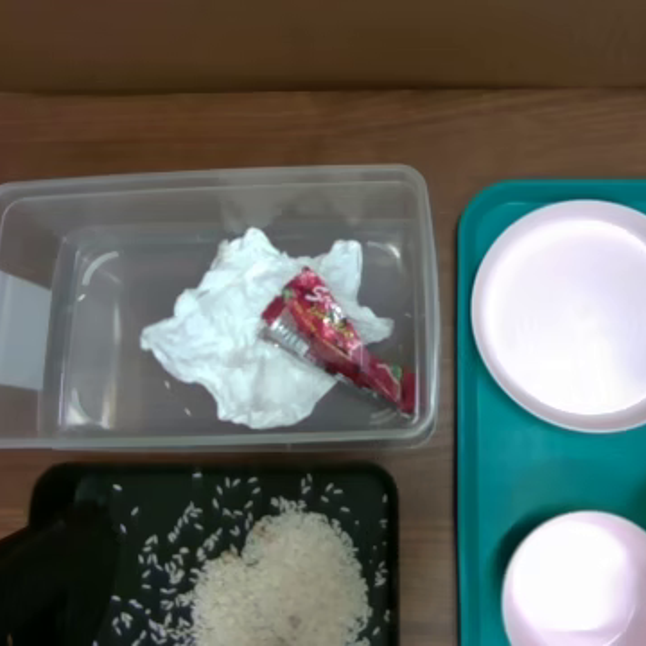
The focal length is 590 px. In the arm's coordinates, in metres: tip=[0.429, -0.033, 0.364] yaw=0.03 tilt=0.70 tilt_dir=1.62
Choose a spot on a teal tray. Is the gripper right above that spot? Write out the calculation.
Teal tray: at (537, 472)
Where the gripper would land: (403, 481)
Offset right in the image: about 0.103 m
Offset up in the image: about 0.007 m
Image right, in the arm's axes = (cos(yaw), sin(yaw)) = (cos(0.03), sin(0.03)) = (1.000, 0.030)
Image up, in the arm's axes = (-sin(yaw), cos(yaw)) = (-0.030, 1.000)
Move = offset right * image right + offset up * image up = 0.103 * (1.000, 0.030) + 0.007 * (-0.030, 1.000) = (0.103, 0.010) m
Goal = tip + move = (0.429, -0.033) + (0.103, 0.010) = (0.532, -0.023) m
Distance to move = sqrt(0.103^2 + 0.010^2) = 0.103 m
Lined up (within 0.02 m)? 0.103 >= 0.02, so no
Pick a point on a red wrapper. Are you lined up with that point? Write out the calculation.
Red wrapper: at (311, 329)
Where the gripper would land: (403, 481)
Offset right in the image: about -0.068 m
Offset up in the image: about 0.109 m
Image right, in the arm's axes = (cos(yaw), sin(yaw)) = (cos(0.03), sin(0.03)) = (1.000, 0.030)
Image up, in the arm's axes = (-sin(yaw), cos(yaw)) = (-0.030, 1.000)
Move = offset right * image right + offset up * image up = -0.068 * (1.000, 0.030) + 0.109 * (-0.030, 1.000) = (-0.071, 0.107) m
Goal = tip + move = (0.429, -0.033) + (-0.071, 0.107) = (0.358, 0.074) m
Distance to move = sqrt((-0.071)^2 + 0.107^2) = 0.128 m
Lined up (within 0.02 m)? 0.128 >= 0.02, so no
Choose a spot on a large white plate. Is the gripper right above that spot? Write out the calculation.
Large white plate: at (594, 325)
Where the gripper would land: (403, 481)
Offset right in the image: about 0.154 m
Offset up in the image: about 0.122 m
Image right, in the arm's axes = (cos(yaw), sin(yaw)) = (cos(0.03), sin(0.03)) = (1.000, 0.030)
Image up, in the arm's axes = (-sin(yaw), cos(yaw)) = (-0.030, 1.000)
Move = offset right * image right + offset up * image up = 0.154 * (1.000, 0.030) + 0.122 * (-0.030, 1.000) = (0.150, 0.127) m
Goal = tip + move = (0.429, -0.033) + (0.150, 0.127) = (0.579, 0.094) m
Distance to move = sqrt(0.150^2 + 0.127^2) = 0.197 m
Lined up (within 0.02 m)? 0.197 >= 0.02, so no
